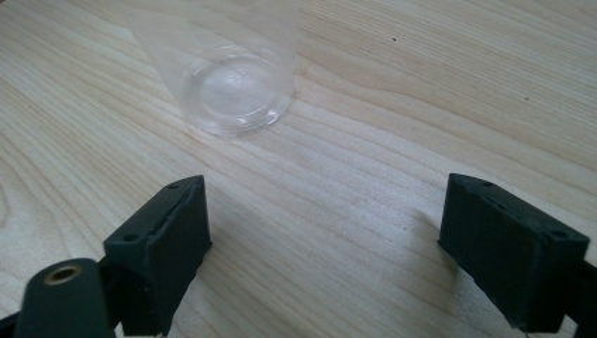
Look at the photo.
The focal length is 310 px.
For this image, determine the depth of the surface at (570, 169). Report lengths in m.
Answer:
Approximately 0.115 m.
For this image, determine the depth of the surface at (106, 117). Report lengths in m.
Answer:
Approximately 0.128 m.
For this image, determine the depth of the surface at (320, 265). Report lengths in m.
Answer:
Approximately 0.098 m.
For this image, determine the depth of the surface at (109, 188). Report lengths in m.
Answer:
Approximately 0.111 m.
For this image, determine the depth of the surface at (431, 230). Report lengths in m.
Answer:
Approximately 0.104 m.
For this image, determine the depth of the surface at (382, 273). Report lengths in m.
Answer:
Approximately 0.097 m.
